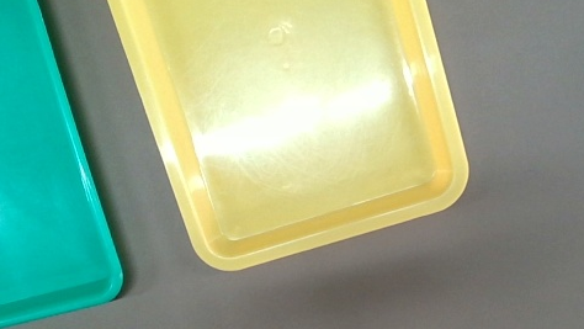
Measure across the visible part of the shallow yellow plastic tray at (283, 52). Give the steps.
Actual span ≈ 26.3 cm
Edge pixels: (146, 108), (431, 26)
Span in the image = √((431 - 146)² + (108 - 26)²) = 297 px
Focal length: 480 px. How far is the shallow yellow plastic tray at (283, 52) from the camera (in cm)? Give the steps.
Depth = focal length · actual span / span in the image = 480 · 26.3 / 297 = 42.5 cm
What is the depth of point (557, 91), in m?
0.44
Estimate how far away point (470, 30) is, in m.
0.44
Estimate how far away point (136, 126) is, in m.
0.46
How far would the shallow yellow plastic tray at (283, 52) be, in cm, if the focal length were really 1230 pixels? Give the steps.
Depth = focal length · actual span / span in the image = 1230 · 26.3 / 297 = 108.9 cm
